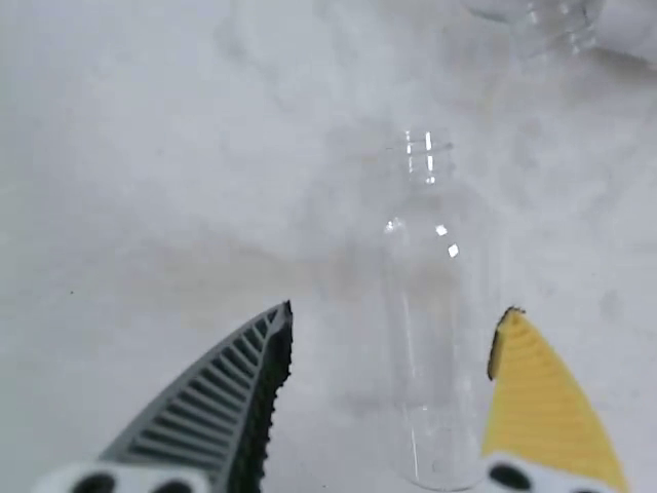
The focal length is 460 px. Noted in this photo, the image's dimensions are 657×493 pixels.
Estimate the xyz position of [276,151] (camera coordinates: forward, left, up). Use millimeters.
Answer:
(159, 18, 33)

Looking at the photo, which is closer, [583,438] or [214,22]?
[583,438]

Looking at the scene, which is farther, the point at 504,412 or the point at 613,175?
the point at 613,175

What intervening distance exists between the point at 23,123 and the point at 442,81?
146 mm

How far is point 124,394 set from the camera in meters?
0.191

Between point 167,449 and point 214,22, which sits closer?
point 167,449

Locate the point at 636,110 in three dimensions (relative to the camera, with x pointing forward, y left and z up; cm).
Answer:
(14.6, -9.7, 4.3)

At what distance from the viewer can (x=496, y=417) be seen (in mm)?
91

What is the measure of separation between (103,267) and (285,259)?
7.1cm

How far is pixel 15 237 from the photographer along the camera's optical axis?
17.7 centimetres

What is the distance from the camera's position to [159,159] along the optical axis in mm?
163

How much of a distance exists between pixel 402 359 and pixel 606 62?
12.0 centimetres

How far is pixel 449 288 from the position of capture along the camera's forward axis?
0.167m

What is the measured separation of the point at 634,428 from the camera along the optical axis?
175mm

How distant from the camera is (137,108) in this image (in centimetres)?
15.9

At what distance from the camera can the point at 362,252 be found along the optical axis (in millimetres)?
166

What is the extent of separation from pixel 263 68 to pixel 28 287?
0.411ft
